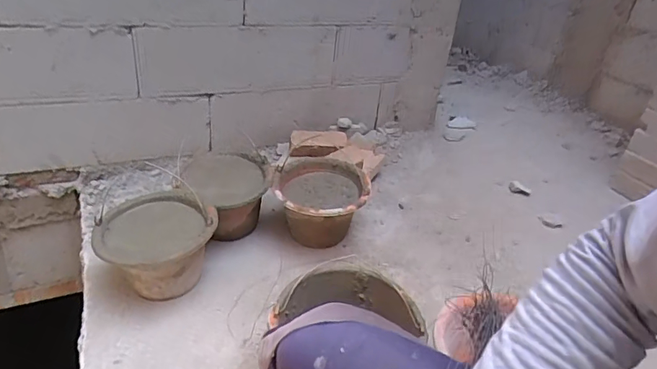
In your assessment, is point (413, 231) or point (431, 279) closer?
point (431, 279)

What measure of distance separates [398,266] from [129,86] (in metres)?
0.907

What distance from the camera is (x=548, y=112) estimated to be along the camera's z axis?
6.887 ft

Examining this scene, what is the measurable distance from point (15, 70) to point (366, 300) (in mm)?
1064

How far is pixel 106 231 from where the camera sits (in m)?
1.017

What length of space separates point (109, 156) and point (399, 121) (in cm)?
101.8

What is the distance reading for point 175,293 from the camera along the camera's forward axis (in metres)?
1.035

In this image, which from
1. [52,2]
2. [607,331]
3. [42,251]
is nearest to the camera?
[607,331]

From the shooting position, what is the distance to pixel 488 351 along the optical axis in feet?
1.174

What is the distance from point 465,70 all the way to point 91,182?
1991 mm

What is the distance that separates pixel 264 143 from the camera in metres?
1.646

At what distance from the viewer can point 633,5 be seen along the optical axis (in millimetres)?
1751

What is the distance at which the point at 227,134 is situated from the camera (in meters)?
1.542

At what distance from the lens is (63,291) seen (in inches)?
63.56

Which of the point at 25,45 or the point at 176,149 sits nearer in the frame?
the point at 25,45

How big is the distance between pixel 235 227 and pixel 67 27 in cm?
66.3

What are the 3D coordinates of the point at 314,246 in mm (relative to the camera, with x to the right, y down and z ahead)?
(-36, 159, 1206)

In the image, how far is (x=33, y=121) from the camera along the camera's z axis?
127.9 cm

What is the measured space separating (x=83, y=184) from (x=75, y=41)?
1.405 feet

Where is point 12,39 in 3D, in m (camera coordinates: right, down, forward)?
(-0.780, -0.359, 1.157)

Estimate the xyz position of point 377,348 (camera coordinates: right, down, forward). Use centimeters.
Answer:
(4.6, 15.3, 43.8)

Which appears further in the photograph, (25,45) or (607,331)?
(25,45)

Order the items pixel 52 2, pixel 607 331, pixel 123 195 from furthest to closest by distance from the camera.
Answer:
pixel 123 195, pixel 52 2, pixel 607 331
